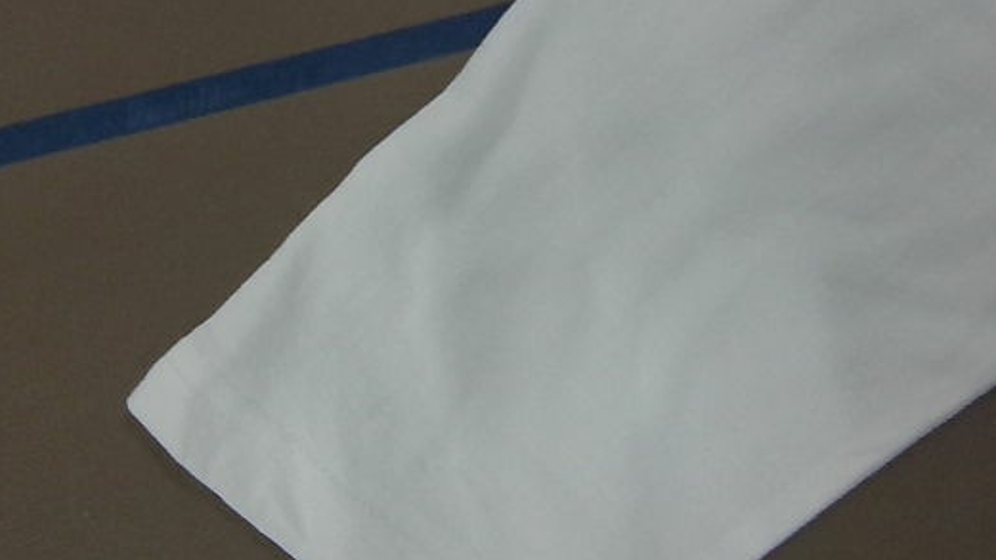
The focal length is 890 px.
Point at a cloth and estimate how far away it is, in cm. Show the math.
Pixel: (710, 237)
Edges: (513, 7), (932, 426)
Apparent size = sqrt((932 - 513)^2 + (426 - 7)^2) = 593 px
Actual size ≈ 14.6 cm
Distance = focal length * actual size / apparent size = 890 * 14.6 / 593 = 21.9 cm
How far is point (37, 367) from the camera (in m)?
0.217
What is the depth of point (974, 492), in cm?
21.5
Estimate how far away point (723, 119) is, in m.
0.226
